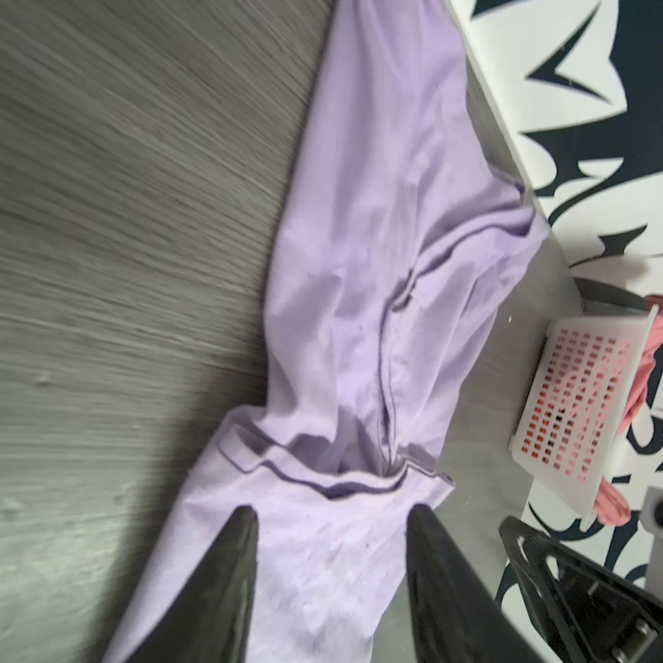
[request] Tell me if the tool tip is pointed at the lavender t-shirt located at (364, 321) with no more than 0.93 centimetres of miss.
[reply] Nope.
[request] How far in the gripper's pointing direction does the lavender t-shirt located at (364, 321) lie beyond the fingertips? No need to be exact. Write numbers in words.
[reply] Twelve centimetres.
